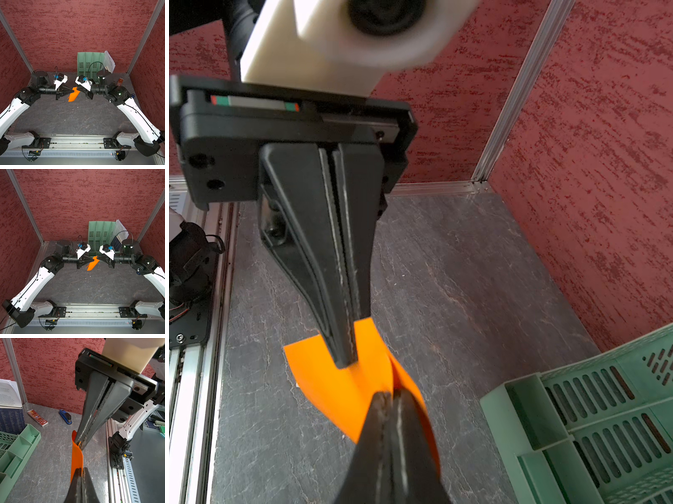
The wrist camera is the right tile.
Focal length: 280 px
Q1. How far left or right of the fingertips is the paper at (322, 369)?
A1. 3.1 centimetres left

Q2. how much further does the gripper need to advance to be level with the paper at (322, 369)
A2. 2.7 centimetres

